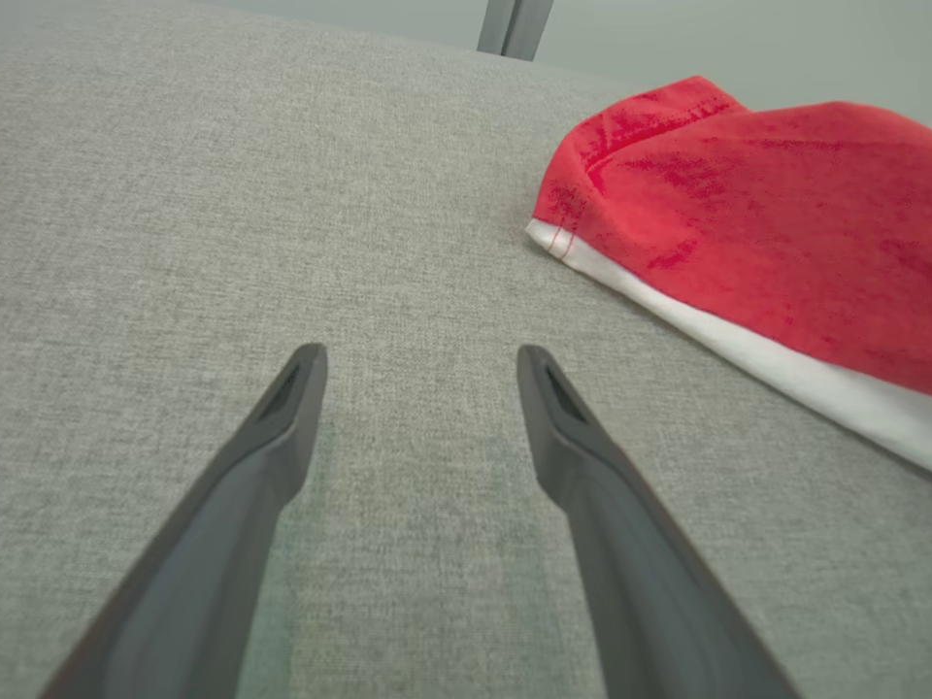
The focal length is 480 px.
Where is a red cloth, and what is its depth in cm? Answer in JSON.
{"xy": [823, 221], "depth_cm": 14.5}
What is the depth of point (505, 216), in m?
0.184
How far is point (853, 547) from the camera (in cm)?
12.6
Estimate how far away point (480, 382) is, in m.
0.136
